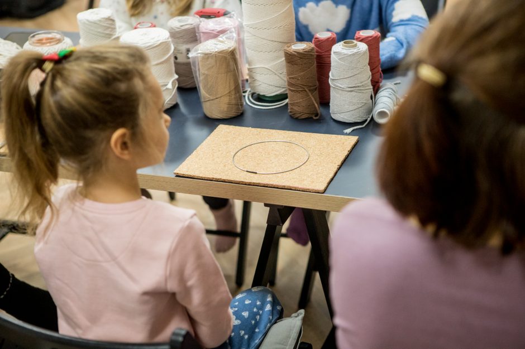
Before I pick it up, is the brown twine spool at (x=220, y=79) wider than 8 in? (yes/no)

no

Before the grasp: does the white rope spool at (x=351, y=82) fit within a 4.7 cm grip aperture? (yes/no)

no

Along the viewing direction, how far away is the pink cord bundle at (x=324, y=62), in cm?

Its depth is about 203.9 cm.

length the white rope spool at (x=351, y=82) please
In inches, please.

Probably 7.1 in.

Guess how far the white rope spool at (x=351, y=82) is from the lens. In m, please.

1.961 m from the camera.

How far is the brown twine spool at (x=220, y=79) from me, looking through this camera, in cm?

It's roughly 202.1 cm from the lens.

